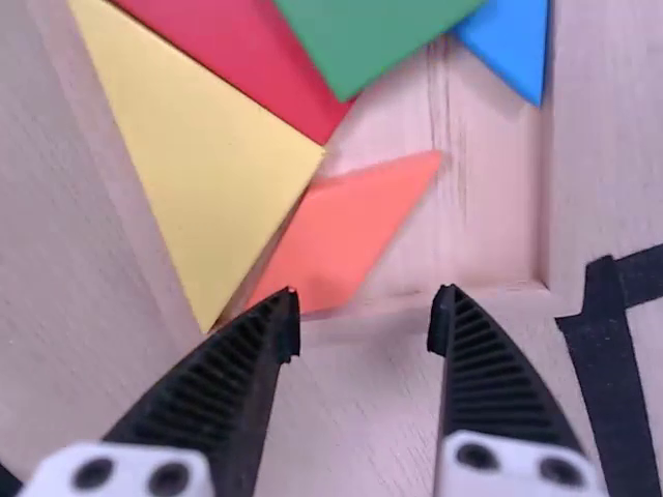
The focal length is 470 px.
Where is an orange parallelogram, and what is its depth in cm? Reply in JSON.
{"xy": [347, 233], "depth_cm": 12.7}
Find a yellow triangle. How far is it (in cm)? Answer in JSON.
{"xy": [197, 156], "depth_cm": 11.8}
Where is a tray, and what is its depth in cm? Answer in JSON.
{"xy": [488, 206], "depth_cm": 12.8}
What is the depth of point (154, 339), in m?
0.15
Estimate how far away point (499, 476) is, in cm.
7.2
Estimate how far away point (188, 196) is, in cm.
12.3
